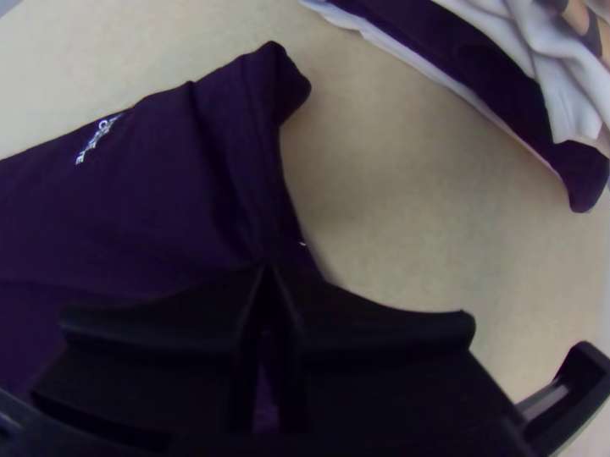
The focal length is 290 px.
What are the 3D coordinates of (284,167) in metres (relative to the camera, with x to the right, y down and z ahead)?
(-0.012, -0.036, 0.173)

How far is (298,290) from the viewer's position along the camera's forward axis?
0.232 ft

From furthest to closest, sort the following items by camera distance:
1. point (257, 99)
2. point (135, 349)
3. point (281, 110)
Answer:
point (281, 110), point (257, 99), point (135, 349)

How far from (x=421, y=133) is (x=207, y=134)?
5.36 inches

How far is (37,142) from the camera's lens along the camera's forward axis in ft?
0.515

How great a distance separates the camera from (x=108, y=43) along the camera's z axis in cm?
15.5

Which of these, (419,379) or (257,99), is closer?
(419,379)

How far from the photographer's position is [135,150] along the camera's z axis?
14.8 cm

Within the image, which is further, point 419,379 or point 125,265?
point 125,265

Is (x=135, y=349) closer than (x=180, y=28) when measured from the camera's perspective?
Yes

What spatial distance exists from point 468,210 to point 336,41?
0.486ft

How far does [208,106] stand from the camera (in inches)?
5.84

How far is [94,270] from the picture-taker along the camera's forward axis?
0.151 meters

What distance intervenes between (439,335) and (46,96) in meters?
0.294

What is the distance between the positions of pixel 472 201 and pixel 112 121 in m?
0.252

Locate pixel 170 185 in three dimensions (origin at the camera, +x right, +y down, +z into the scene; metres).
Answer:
(-0.075, -0.023, 0.149)

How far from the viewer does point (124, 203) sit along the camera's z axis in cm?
15.1

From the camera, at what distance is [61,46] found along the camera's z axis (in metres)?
0.150

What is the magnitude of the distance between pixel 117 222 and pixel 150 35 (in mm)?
141

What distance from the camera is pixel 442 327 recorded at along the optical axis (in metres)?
0.043

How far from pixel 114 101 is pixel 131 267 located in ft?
0.390

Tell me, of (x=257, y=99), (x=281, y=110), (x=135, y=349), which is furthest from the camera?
(x=281, y=110)

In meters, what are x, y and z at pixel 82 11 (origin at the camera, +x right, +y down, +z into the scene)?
(-0.199, -0.194, 0.148)
